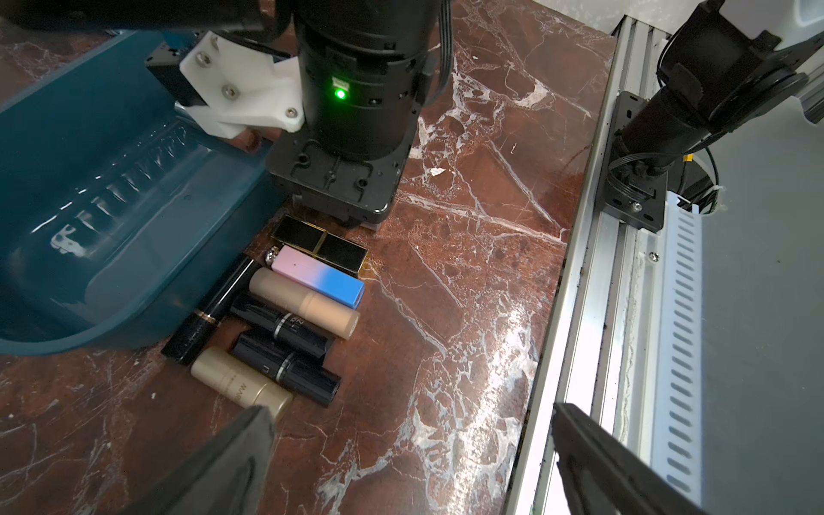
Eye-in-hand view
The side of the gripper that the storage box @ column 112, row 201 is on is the left.
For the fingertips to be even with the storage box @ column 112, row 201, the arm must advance 17.0 cm.
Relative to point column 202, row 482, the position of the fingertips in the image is higher.
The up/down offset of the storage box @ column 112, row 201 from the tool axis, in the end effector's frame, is 1.8 cm up.
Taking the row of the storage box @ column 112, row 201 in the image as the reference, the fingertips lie below it.
